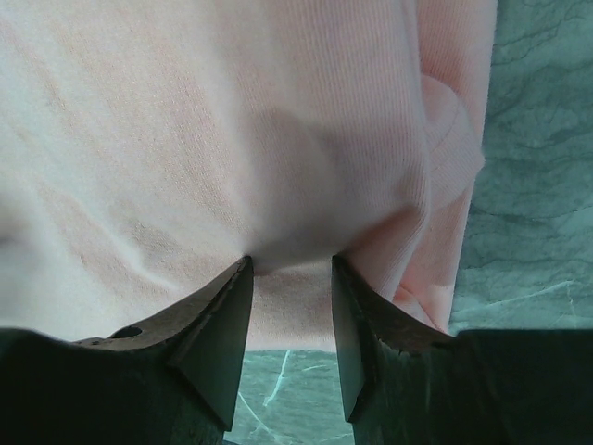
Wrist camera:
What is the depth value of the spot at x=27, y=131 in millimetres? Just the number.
124
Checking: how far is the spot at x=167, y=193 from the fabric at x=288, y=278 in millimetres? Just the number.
57
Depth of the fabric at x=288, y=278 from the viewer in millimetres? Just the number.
148
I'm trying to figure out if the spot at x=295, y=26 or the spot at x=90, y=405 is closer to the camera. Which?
spot at x=90, y=405
